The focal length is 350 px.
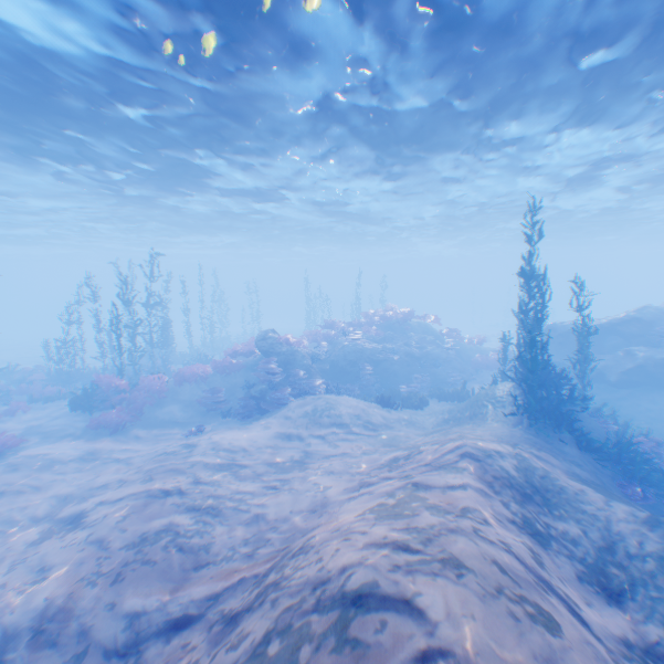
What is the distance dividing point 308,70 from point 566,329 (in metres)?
19.4

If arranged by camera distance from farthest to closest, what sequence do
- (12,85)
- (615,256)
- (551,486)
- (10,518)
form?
(615,256)
(12,85)
(10,518)
(551,486)

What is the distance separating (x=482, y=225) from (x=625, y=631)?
38781 millimetres

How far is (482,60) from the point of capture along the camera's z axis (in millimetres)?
10427

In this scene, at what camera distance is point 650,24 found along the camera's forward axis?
9082 millimetres

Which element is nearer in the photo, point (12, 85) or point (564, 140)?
point (12, 85)

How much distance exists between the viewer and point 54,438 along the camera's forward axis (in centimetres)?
1459

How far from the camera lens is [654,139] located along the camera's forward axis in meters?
16.3

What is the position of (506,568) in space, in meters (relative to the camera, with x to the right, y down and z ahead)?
(1.88, 2.54, 3.85)

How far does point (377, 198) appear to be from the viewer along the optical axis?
2602cm

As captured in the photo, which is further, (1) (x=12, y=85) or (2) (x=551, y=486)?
(1) (x=12, y=85)

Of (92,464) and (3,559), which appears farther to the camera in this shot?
(92,464)

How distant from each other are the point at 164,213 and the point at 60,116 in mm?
17211

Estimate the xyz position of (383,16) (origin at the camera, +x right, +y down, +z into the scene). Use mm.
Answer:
(1301, -7923, 8689)

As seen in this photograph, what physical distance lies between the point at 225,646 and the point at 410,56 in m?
13.5

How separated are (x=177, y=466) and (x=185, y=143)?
1399 centimetres

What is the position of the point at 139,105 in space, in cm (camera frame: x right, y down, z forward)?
(-701, -826, 1274)

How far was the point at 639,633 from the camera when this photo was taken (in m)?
4.60

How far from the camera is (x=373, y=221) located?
3470 centimetres

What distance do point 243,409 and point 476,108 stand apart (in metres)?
15.4

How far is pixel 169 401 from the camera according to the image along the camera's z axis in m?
17.1

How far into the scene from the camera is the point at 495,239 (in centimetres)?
4808

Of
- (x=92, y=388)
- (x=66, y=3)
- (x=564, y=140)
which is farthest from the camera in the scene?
(x=92, y=388)
